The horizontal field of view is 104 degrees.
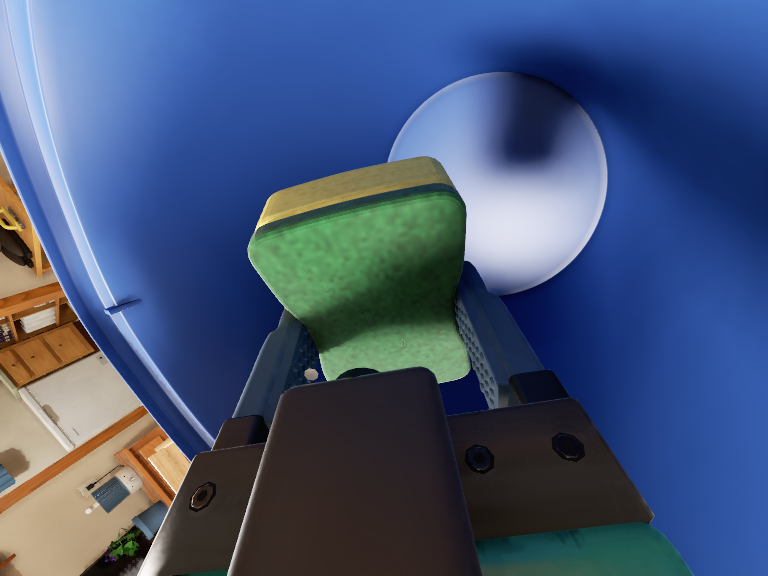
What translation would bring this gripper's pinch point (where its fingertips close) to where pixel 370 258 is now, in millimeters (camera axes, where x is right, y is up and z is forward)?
(-3, 11, -37)

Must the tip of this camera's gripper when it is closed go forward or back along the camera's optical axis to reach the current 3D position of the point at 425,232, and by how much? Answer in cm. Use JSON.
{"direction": "back", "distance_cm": 4.2}

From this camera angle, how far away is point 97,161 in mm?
136

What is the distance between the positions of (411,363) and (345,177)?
7.8cm

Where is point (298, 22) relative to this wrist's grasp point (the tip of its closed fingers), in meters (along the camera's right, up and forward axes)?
(-0.039, 0.125, 0.012)

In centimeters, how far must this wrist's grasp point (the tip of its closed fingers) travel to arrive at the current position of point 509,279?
22.0

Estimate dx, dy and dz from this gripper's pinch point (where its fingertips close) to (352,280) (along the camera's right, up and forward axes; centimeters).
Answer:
(-0.9, 0.5, -3.2)

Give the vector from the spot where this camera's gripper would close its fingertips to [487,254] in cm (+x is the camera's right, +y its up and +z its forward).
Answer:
(10.5, 3.6, 17.9)

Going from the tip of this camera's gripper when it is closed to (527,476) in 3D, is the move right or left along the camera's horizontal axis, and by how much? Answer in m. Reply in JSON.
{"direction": "right", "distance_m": 0.023}

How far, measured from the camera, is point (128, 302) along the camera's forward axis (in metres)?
0.168

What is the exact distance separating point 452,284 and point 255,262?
0.200 ft

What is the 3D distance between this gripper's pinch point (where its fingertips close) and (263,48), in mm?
131

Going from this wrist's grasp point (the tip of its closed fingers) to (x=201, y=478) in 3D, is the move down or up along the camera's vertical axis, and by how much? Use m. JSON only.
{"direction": "down", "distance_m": 0.034}

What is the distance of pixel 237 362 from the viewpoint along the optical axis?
206 mm

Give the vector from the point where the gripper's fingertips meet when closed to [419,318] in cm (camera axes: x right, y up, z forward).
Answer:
(1.4, -0.9, -1.8)

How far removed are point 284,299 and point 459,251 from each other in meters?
0.057

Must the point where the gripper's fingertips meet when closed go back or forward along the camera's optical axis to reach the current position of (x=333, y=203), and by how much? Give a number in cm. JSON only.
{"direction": "back", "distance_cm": 4.0}

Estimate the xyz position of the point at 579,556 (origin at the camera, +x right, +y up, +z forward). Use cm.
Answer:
(2.5, -3.4, 3.8)

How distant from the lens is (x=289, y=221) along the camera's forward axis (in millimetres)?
84

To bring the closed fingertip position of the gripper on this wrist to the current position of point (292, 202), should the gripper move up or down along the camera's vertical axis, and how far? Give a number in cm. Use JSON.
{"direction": "up", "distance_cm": 2.9}
